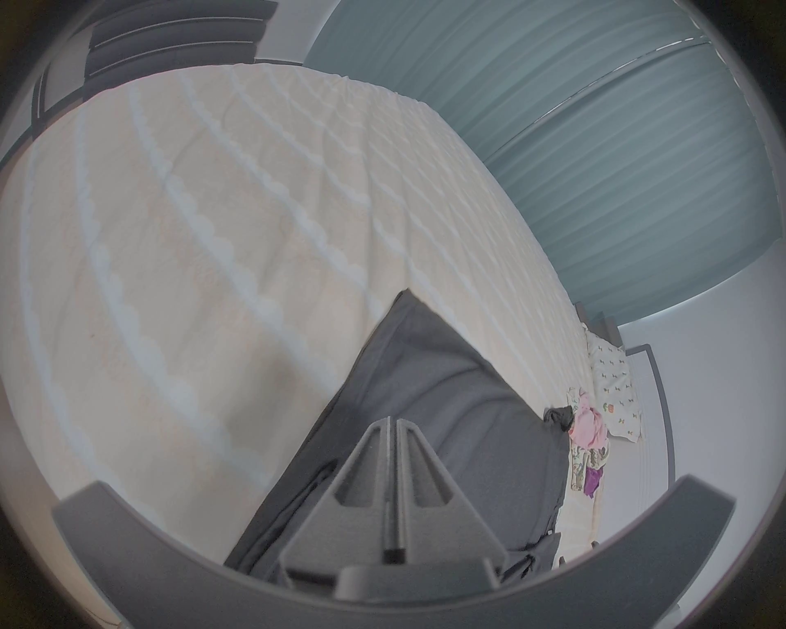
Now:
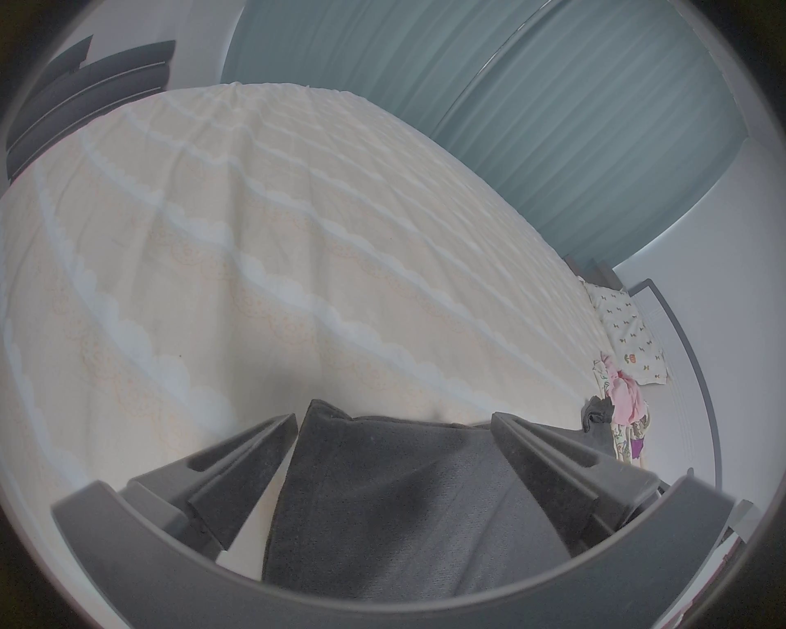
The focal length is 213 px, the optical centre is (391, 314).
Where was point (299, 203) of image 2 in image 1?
[397, 197]
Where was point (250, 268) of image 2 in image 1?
[375, 224]
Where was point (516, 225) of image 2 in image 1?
[535, 259]
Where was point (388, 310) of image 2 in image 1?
[436, 272]
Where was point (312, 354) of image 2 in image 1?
[400, 275]
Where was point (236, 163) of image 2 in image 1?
[362, 156]
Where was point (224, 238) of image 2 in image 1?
[364, 202]
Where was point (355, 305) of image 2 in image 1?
[421, 262]
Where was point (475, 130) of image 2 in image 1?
[525, 167]
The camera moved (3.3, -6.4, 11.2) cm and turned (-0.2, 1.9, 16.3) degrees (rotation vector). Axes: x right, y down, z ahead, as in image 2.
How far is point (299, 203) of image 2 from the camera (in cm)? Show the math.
Same point in image 1: (397, 197)
Lens distortion: too large to triangulate
Depth ≈ 16.2 cm
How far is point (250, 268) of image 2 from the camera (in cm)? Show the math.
Same point in image 1: (375, 224)
Lens distortion: too large to triangulate
Depth ≈ 11.3 cm
